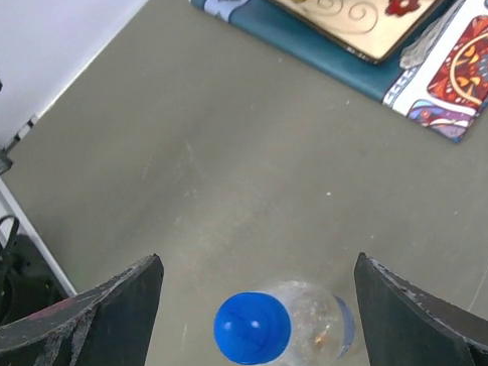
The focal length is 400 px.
Which side would I find the bottle on relative to my fingers, left or right? Reply in plain English.
=> With respect to the fingers, the bottle is located on the right.
Side offset from my fingertips to the blue cap? Reply in plain English.
=> The lateral move that lines the hand up with the blue cap is 0.3 cm to the left.
